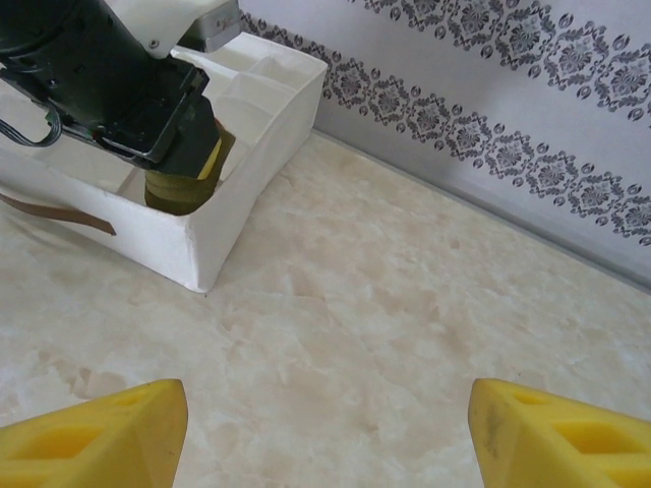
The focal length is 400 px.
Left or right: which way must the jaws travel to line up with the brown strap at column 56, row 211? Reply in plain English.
From the hand's current position, the brown strap at column 56, row 211 is to the left.

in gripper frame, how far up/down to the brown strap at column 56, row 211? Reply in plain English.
For the arm to point straight at the brown strap at column 56, row 211, its up/down shift in the tool frame is 1.9 in down.

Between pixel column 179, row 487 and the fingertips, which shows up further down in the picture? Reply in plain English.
In the picture, pixel column 179, row 487 appears further down.

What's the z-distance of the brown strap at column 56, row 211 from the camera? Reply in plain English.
Seen from the camera, the brown strap at column 56, row 211 lies at a depth of 13.5 in.

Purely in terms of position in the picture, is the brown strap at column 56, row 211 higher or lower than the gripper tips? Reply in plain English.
In the picture, the brown strap at column 56, row 211 appears higher than the gripper tips.

